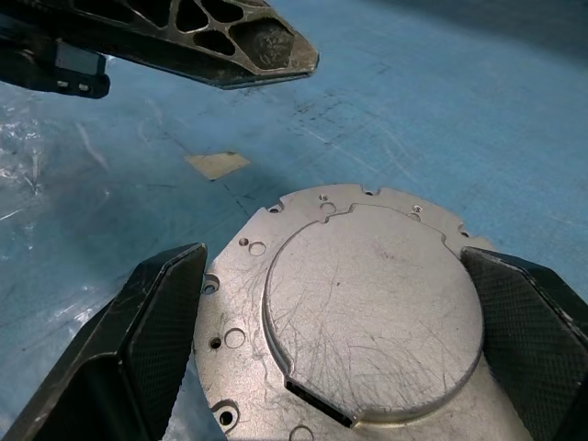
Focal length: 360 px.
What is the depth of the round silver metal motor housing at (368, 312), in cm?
8.9
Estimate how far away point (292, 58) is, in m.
0.101
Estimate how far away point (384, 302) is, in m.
0.088
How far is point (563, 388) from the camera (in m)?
0.064
